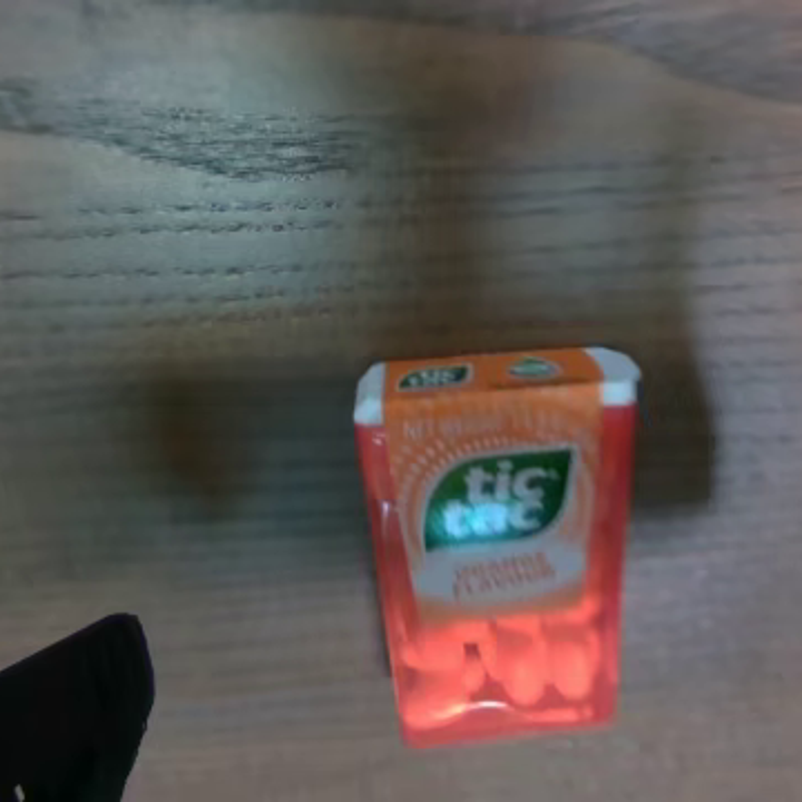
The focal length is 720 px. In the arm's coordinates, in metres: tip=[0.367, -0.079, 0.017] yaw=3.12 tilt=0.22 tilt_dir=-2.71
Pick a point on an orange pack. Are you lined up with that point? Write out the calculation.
Orange pack: at (493, 431)
Spot straight below the gripper: (471, 609)
Offset right in the picture ≈ 0.003 m
Offset up in the picture ≈ 0.029 m
Picture right, in the arm's axes = (cos(yaw), sin(yaw)) = (cos(3.12), sin(3.12)) = (-1.000, 0.022)
Picture up, in the arm's axes = (-sin(yaw), cos(yaw)) = (-0.022, -1.000)
Move = offset right * picture right + offset up * picture up = 0.003 * (-1.000, 0.022) + 0.029 * (-0.022, -1.000) = (-0.004, -0.029) m
New position = tip + move = (0.367, -0.079) + (-0.004, -0.029) = (0.363, -0.108) m
Distance to move = sqrt((-0.004)^2 + (-0.029)^2) = 0.029 m
Lined up (within 0.02 m)? 0.029 >= 0.02, so no
